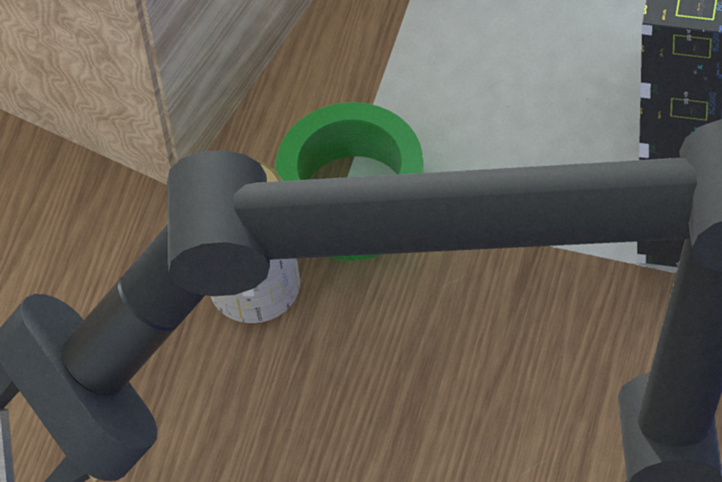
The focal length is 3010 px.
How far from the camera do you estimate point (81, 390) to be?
1851 millimetres

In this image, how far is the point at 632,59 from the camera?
2.268m

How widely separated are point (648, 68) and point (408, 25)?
36.7 centimetres

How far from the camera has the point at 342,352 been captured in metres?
2.147

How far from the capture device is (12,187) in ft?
7.357

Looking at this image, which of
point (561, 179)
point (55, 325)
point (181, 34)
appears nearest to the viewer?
point (561, 179)

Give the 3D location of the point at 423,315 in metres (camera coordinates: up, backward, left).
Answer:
(-0.053, -2.160, -0.045)

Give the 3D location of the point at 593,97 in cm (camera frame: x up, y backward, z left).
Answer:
(10.7, -225.1, -17.3)

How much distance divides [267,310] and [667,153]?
0.313m

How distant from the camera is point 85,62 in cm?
215.0

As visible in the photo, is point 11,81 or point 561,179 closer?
point 561,179

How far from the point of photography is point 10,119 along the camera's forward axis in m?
2.276

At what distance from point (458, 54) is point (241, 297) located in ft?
0.930

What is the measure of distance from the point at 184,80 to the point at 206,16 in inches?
1.93

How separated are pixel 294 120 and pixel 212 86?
0.262 feet

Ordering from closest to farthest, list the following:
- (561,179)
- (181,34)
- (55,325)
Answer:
(561,179) → (55,325) → (181,34)

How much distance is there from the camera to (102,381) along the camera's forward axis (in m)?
1.848

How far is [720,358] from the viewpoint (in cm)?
180.6

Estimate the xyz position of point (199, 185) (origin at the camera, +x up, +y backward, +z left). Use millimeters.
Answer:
(33, -1788, 96)

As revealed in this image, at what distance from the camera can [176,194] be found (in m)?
1.798

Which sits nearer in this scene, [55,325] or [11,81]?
[55,325]

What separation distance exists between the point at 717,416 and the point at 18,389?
503 mm
